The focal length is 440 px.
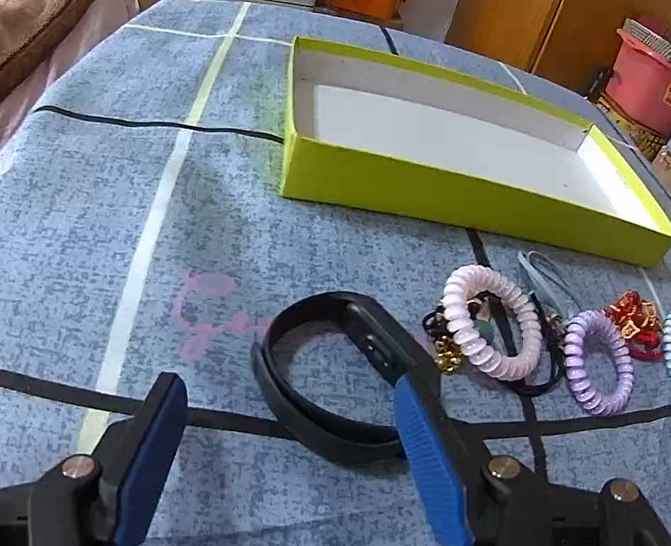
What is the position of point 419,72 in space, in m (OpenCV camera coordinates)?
(0.067, -0.151, 0.303)

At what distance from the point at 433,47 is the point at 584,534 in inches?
18.95

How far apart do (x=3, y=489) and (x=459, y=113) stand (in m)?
0.35

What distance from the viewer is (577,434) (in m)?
0.15

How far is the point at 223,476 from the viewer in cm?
11.5

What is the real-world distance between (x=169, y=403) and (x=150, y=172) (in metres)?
0.13

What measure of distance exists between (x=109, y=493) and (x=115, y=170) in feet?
0.54

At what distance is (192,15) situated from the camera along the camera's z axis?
1.174 feet

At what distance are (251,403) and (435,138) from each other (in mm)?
221

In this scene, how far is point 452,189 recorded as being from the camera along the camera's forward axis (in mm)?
203

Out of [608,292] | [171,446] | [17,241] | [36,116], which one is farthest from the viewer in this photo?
[608,292]

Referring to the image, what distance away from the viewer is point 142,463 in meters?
0.08

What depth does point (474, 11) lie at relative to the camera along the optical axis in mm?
1392

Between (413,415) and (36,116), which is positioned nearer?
(413,415)

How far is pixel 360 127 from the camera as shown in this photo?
10.51 inches

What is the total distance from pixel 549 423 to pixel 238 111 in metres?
0.23

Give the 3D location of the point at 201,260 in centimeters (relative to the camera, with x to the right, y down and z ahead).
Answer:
(-5.3, -0.5, 16.7)

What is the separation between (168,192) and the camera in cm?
18.5

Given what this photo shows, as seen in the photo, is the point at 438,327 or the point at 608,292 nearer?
the point at 438,327

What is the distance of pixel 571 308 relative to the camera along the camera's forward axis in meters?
0.21

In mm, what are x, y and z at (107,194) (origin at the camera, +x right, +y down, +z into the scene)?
(-103, -36, 176)

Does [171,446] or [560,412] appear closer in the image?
[171,446]

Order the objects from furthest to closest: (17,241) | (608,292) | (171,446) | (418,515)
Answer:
(608,292) > (17,241) > (418,515) > (171,446)
